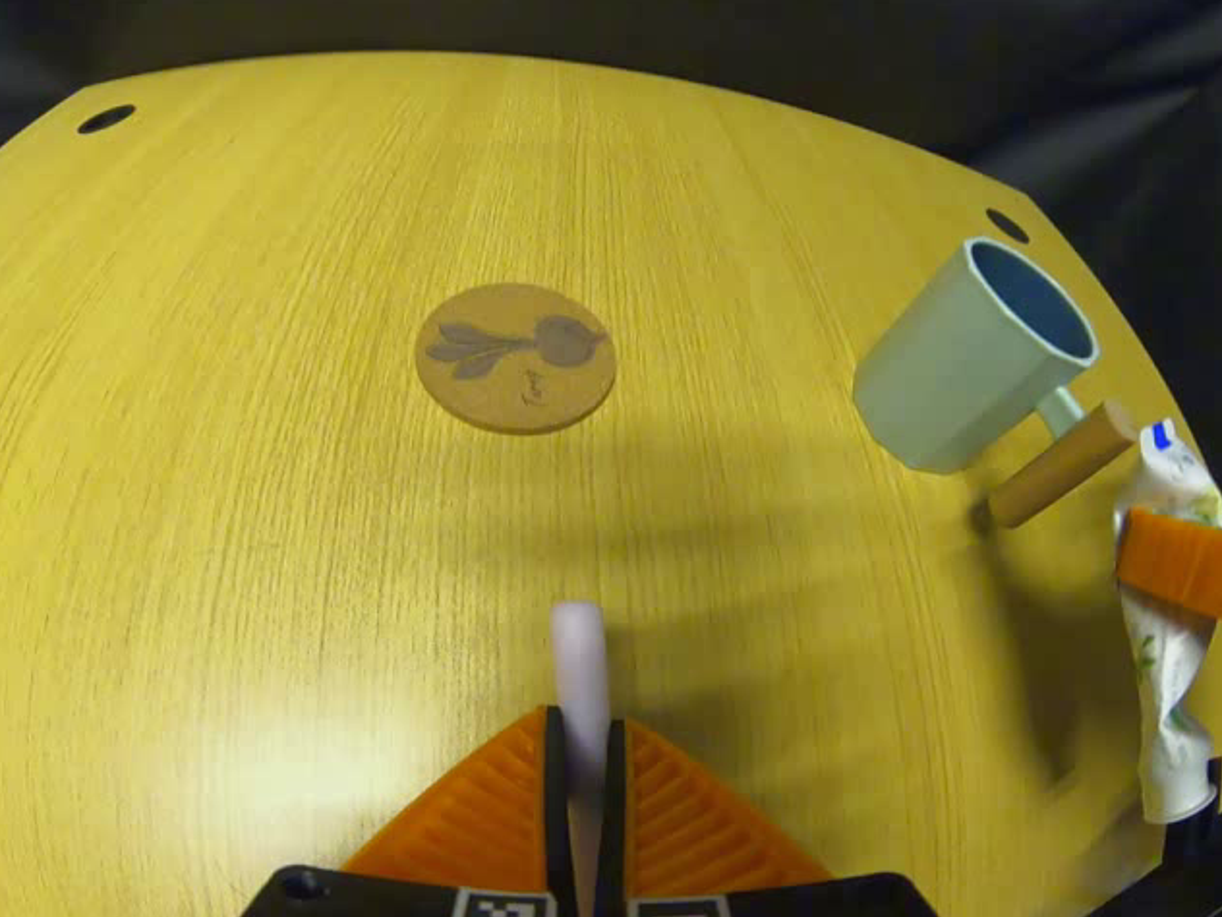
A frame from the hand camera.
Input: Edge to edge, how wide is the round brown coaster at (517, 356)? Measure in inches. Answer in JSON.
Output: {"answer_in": 3.2}
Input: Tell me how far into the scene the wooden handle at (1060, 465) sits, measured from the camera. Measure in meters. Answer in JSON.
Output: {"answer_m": 0.183}
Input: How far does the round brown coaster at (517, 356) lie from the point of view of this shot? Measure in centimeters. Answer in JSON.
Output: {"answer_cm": 24.7}
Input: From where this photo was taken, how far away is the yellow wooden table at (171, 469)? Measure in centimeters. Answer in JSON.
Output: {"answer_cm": 19.2}
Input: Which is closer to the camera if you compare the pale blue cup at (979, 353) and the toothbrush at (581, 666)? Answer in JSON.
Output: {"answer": "toothbrush"}
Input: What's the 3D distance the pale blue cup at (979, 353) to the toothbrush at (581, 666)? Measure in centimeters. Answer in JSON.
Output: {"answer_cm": 18.5}
